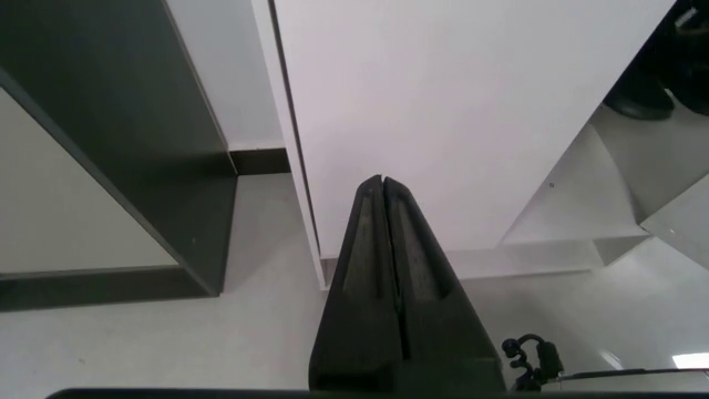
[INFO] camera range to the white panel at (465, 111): 24.2 cm
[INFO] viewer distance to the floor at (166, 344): 47.6 cm
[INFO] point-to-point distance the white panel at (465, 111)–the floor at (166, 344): 46.9 cm
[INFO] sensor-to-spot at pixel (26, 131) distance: 23.2 cm
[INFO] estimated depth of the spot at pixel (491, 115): 24.8 cm
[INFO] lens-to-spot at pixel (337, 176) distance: 29.4 cm
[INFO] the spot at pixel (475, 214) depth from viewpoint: 35.5 cm
